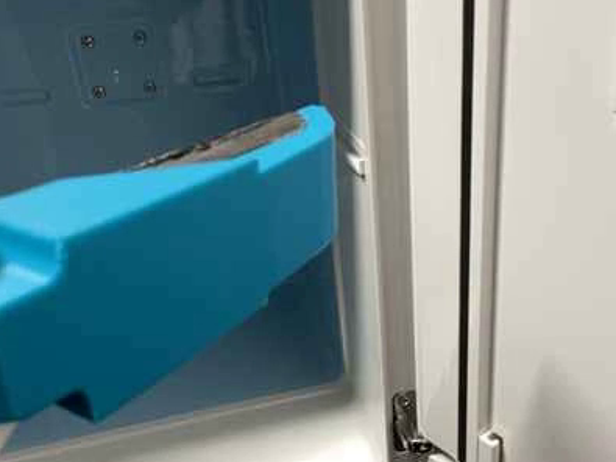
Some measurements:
(1) How far is the point at x=490, y=323 to the point at x=392, y=97, in cm? Leave out the unit.
Solution: 9.3
(2) Not the pixel distance, the real one: how far is the point at x=362, y=85 from the point at x=449, y=100, in cm? Leave out the unit.
Solution: 4.0
(3) How much distance separates the camera from the point at x=286, y=13, in cm? Leave out the unit.
Solution: 40.9
